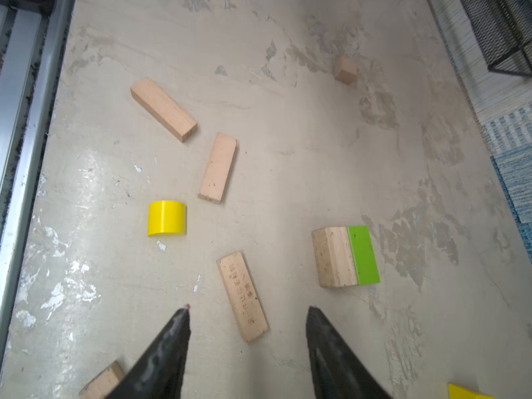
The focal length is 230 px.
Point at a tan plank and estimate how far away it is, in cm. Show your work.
Position in the image: (243, 297)
Edge pixels: (229, 302), (256, 292)
Size in pixels = sqrt((256 - 229)^2 + (302 - 292)^2) = 29 px
True size: about 2.7 cm
Depth = focal length * true size / size in pixels = 230 * 2.7 / 29 = 21.4 cm
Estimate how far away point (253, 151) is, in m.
0.28
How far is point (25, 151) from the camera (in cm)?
21.1
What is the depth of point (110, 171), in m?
0.23
